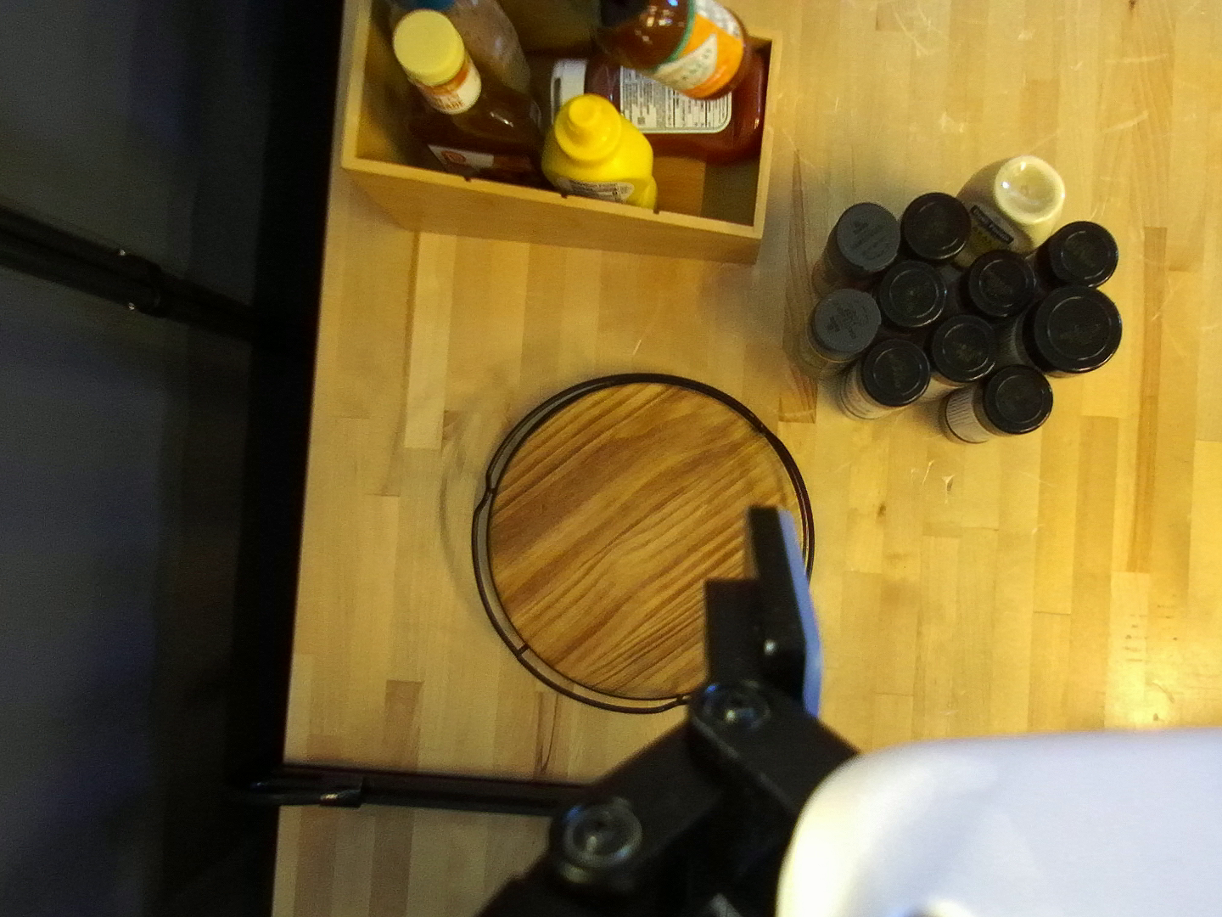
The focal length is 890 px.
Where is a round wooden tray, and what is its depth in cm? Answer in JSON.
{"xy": [630, 472], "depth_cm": 64.8}
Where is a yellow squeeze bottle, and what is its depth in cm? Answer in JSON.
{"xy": [596, 151], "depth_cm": 53.7}
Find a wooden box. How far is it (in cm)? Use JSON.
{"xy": [703, 224], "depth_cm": 60.4}
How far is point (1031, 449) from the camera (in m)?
0.668
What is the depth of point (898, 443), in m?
0.670
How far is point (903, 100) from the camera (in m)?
0.676
